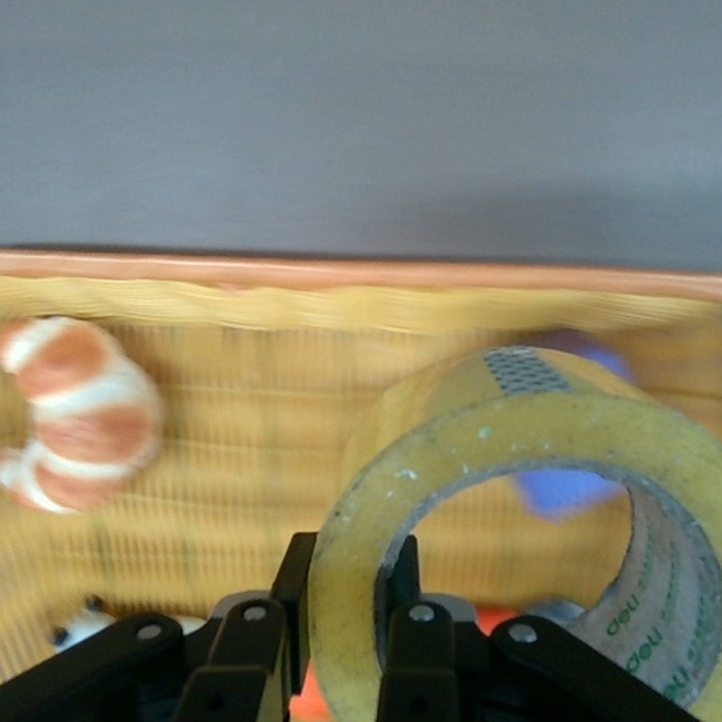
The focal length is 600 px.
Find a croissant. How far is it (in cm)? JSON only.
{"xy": [97, 410], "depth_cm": 27.1}
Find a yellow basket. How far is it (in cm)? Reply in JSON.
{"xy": [267, 353], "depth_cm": 31.4}
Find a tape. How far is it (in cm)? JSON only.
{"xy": [696, 613], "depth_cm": 13.9}
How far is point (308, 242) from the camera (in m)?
0.303
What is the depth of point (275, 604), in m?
0.122
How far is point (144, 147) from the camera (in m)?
0.291
